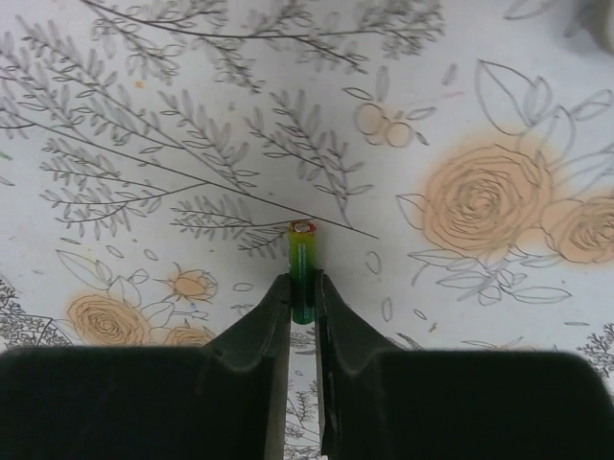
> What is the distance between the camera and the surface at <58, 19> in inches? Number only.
4.3
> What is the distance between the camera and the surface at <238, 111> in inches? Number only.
4.7
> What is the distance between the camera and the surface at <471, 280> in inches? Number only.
5.6
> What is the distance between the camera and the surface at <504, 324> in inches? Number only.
6.0
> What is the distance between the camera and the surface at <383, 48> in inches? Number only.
4.1
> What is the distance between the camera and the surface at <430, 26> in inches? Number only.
4.0
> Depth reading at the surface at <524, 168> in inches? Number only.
4.7
